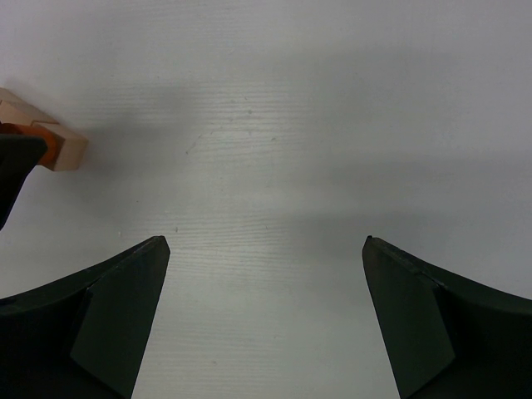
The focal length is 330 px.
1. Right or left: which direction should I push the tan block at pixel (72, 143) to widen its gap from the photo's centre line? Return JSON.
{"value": "left"}
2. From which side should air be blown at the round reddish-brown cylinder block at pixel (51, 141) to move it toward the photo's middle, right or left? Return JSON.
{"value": "left"}
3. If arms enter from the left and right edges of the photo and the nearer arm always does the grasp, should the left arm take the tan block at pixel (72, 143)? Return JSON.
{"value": "yes"}
